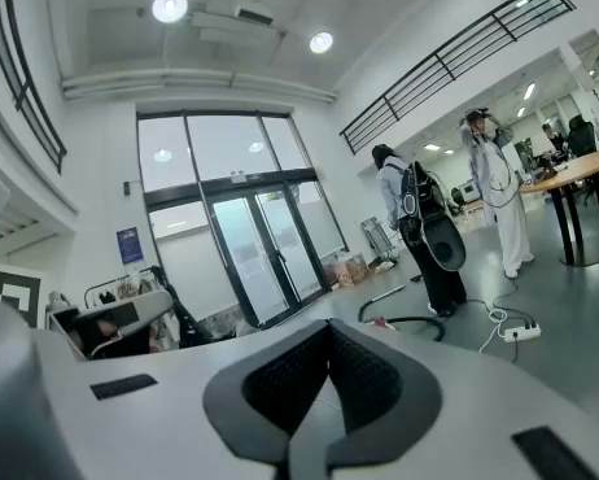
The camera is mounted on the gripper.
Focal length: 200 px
Of the two, the spot at pixel (412, 321) and the spot at pixel (440, 328), which is closest to the camera? spot at pixel (440, 328)
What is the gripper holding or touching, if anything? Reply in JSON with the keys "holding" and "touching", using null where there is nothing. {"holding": null, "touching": null}
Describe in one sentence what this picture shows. A wide-angle view past a gripper's dark fingers shows a bright, high-ceilinged indoor space with glass double doors, two people standing on the right, one wearing a backpack, and cables and a power strip on the floor.
closer to camera: the spot at pixel (332, 120) or the spot at pixel (405, 174)? spot at pixel (405, 174)
